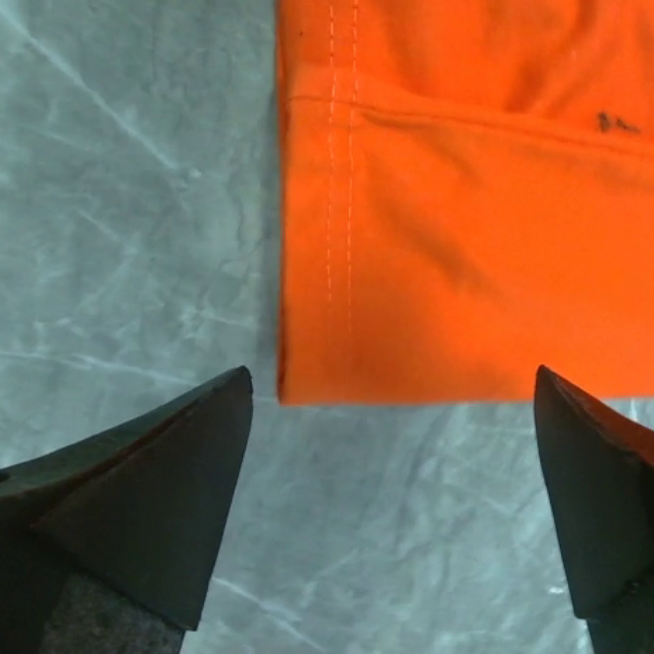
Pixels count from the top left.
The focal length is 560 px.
- What's the along-axis gap between the gripper tips and the orange cloth near x=584, y=176, in mm? Just the number.
= 53
- Looking at the image, is the orange cloth near x=584, y=176 situated on the gripper's left or right?
= right
